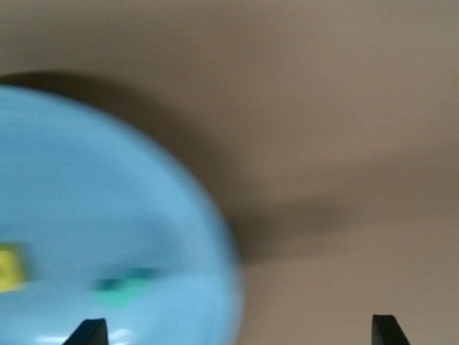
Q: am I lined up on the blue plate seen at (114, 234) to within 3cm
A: no
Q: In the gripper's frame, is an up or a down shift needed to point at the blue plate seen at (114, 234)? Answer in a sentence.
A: For pointing at the blue plate seen at (114, 234), the required vertical shift in the end effector's frame is up.
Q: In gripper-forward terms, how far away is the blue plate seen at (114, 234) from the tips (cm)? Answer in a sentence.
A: The remaining forward travel before the fingers are even with the blue plate seen at (114, 234) is 5.6cm.
